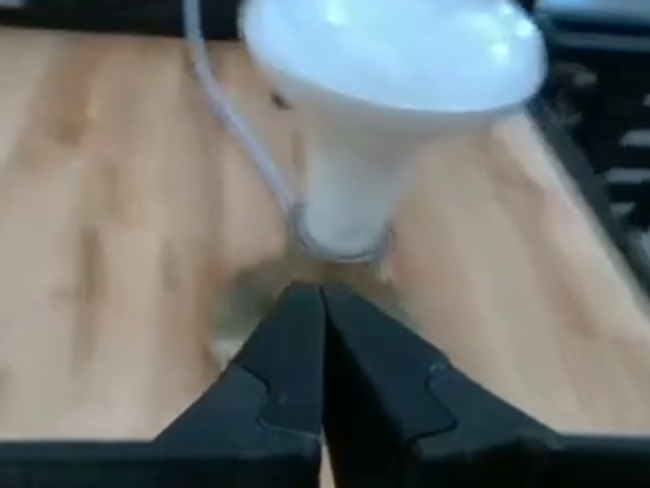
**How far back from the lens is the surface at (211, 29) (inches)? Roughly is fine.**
20 inches

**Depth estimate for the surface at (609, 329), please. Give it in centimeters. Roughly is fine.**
35 centimeters

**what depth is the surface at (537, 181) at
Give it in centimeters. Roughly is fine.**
44 centimeters

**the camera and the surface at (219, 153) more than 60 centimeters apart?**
no

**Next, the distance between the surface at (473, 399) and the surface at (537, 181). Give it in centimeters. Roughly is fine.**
40 centimeters

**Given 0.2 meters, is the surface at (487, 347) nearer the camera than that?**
no

